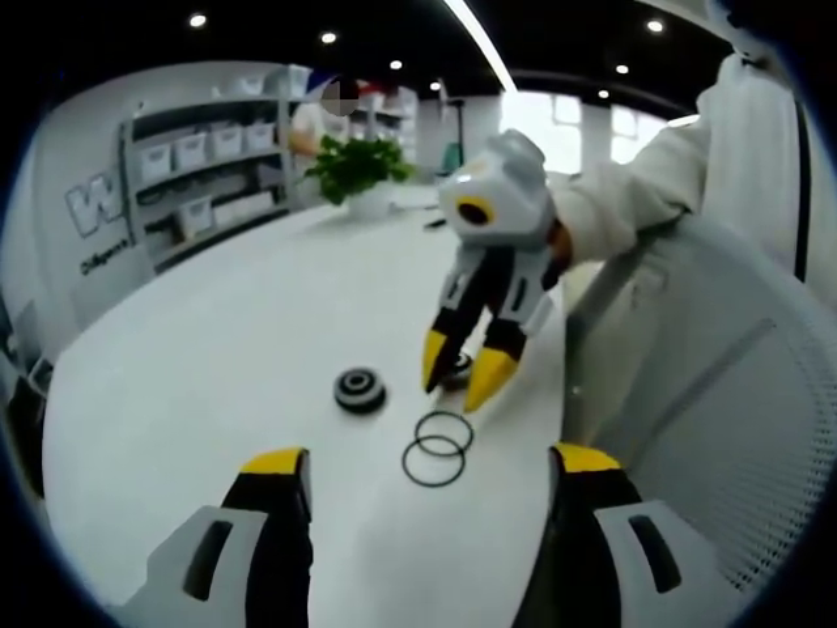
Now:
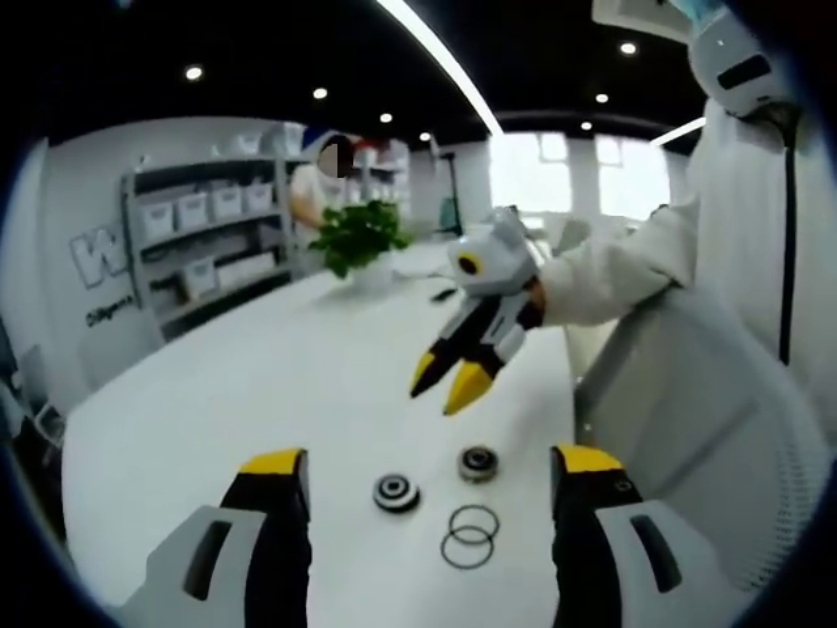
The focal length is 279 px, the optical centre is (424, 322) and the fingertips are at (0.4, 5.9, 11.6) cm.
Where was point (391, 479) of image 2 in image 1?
[355, 373]
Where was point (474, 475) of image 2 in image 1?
[449, 379]
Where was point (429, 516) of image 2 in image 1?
[394, 420]
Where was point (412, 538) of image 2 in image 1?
[373, 446]
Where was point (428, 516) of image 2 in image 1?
[393, 420]
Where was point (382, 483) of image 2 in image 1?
[345, 377]
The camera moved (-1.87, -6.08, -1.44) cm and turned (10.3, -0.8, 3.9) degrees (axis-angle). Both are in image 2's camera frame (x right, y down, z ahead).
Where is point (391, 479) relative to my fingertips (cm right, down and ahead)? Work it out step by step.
Same point in image 1: (355, 373)
Lens distortion: too large to triangulate
Depth ≈ 23.6 cm
Right of the camera ≈ -3.2 cm
Down from the camera ≈ 15.1 cm
From the fingertips = (right, down, depth) - fingertips = (-3.2, 15.1, 23.6) - (0.4, 5.9, 11.6) = (-3.6, 9.2, 12.0) cm
Between the fingers? no
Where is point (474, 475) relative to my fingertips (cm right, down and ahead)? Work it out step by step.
Same point in image 1: (449, 379)
Lens distortion: too large to triangulate
Depth ≈ 23.6 cm
Right of the camera ≈ 4.7 cm
Down from the camera ≈ 14.7 cm
From the fingertips = (right, down, depth) - fingertips = (4.7, 14.7, 23.6) - (0.4, 5.9, 11.6) = (4.3, 8.8, 12.0) cm
Between the fingers? no
